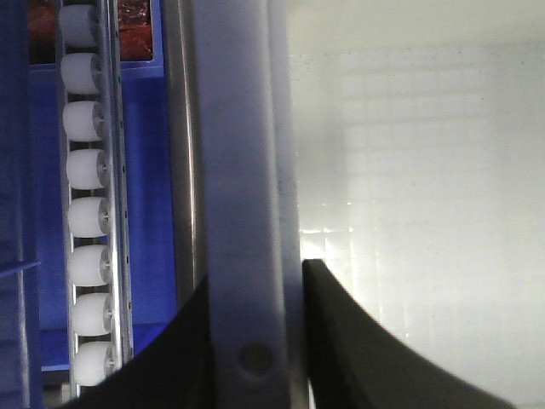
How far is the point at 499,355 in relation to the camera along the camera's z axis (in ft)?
0.987

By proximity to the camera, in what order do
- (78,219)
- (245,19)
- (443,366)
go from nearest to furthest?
1. (245,19)
2. (443,366)
3. (78,219)

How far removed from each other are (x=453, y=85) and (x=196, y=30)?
0.888 feet

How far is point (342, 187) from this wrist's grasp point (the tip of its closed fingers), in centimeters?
18.8

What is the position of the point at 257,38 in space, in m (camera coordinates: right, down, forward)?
(-0.001, -0.029, 0.083)

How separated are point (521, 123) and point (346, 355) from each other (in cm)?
29.7

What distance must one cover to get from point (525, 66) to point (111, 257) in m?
0.344

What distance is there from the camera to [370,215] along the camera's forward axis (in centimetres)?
29.6

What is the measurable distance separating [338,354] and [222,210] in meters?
0.034

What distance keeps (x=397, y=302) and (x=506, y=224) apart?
9.6 centimetres

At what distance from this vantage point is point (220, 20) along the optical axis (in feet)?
0.269

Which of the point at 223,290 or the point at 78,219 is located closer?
the point at 223,290

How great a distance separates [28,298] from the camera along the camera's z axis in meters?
0.332

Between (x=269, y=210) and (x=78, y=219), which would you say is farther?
(x=78, y=219)

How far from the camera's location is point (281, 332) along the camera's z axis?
3.24 inches

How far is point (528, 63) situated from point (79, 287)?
0.380 meters

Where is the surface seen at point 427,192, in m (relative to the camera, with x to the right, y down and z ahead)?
(0.117, 0.004, 0.297)

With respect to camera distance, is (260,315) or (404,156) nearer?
(260,315)

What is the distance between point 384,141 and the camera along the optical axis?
0.300 meters

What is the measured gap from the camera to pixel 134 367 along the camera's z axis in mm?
72

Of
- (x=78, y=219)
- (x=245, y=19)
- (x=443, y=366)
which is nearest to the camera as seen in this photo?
(x=245, y=19)

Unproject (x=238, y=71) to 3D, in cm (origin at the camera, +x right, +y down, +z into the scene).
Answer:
(-0.5, -2.3, 8.3)

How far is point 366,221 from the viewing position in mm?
296

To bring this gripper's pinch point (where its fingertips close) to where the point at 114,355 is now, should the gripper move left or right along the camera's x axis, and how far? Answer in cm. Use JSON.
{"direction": "left", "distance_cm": 11.9}

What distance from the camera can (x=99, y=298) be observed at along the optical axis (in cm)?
33.9

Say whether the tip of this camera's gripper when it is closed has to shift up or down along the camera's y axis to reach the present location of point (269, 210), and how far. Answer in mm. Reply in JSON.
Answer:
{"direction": "up", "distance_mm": 25}

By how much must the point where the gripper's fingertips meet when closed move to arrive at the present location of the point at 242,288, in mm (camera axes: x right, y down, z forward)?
(-4, -10, -37)
